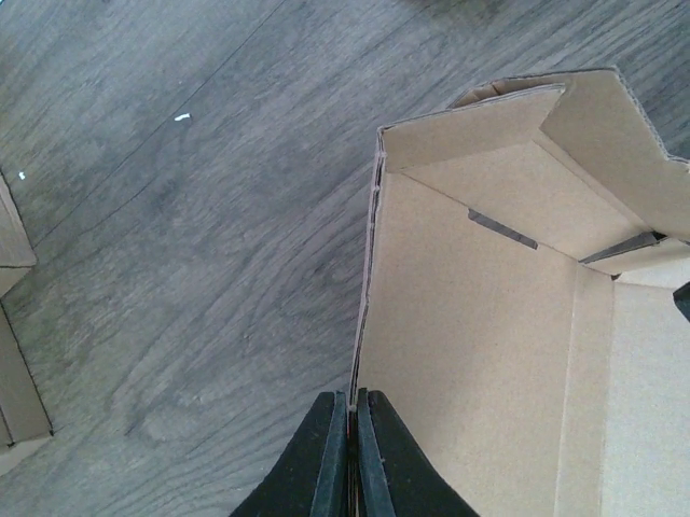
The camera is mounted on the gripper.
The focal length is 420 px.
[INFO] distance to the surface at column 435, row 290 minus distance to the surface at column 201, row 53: -172 mm
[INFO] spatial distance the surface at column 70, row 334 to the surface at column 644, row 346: 411 mm
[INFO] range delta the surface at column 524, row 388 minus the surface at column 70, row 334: -179 mm
